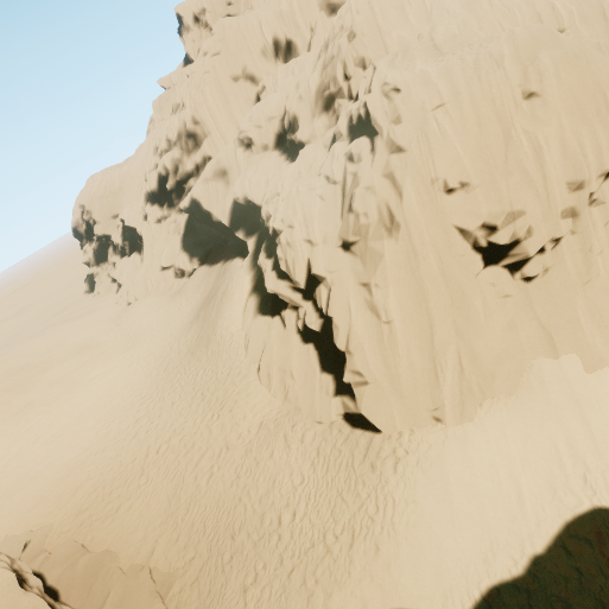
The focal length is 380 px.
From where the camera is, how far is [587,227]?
44.3ft

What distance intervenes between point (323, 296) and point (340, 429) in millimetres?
5453

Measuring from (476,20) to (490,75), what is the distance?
1287cm

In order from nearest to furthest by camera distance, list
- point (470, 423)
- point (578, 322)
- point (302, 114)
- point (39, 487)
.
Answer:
point (470, 423) < point (578, 322) < point (39, 487) < point (302, 114)

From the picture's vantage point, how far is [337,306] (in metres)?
14.8

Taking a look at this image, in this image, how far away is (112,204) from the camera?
5446 cm

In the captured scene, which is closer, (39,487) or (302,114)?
(39,487)

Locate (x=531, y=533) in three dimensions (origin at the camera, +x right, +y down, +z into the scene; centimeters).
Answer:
(556, 566, 954)

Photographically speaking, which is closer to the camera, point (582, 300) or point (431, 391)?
point (431, 391)

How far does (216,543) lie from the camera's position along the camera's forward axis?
12415 mm

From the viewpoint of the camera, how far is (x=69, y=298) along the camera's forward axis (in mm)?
76393

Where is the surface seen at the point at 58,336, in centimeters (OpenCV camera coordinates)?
(-2488, 326, 3702)

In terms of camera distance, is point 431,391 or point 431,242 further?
point 431,242

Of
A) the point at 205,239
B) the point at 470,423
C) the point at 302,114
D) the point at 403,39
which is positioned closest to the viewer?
the point at 470,423

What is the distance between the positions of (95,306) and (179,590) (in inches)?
1768

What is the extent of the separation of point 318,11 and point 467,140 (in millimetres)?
32958

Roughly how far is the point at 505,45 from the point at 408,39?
7.73 meters

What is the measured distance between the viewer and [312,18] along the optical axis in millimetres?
37593

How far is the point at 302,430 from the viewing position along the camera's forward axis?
14168 mm

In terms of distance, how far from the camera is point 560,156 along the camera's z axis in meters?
12.9

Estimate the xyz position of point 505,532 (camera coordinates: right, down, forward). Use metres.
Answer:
(4.98, 5.71, 9.64)

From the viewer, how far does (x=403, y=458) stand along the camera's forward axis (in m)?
11.3

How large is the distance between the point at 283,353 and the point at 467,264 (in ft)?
28.4
